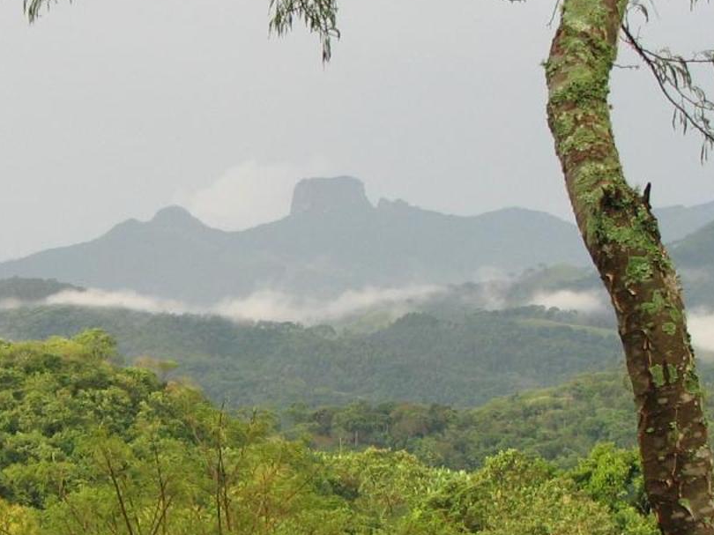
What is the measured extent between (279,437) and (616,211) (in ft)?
32.6

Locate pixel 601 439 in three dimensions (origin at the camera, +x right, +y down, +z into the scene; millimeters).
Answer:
(12783, 9171, 74890)

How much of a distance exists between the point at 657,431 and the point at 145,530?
22.2 feet

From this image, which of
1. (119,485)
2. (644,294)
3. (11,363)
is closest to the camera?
(644,294)

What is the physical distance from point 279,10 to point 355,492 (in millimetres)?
27636

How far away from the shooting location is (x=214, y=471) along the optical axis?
944 centimetres

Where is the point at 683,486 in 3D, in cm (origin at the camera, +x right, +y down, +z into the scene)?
(59, 40, 260)

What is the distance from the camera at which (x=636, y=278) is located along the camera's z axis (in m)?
2.68

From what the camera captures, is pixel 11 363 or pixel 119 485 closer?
pixel 119 485

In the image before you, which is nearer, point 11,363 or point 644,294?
point 644,294

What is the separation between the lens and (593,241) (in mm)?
2734

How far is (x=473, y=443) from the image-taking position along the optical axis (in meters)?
71.2

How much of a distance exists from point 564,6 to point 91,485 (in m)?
8.42

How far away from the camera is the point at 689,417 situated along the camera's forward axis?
2625 mm

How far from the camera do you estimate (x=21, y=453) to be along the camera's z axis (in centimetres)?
3337

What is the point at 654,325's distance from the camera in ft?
8.66

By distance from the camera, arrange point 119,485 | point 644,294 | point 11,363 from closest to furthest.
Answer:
point 644,294 → point 119,485 → point 11,363

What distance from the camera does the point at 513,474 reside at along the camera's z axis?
29226mm

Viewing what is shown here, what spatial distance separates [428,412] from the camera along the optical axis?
75883mm

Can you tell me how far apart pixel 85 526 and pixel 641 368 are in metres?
7.67

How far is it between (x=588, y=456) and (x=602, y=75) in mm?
29471

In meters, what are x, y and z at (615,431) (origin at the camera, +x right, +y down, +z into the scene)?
(13.59, 8.80, 75.40)
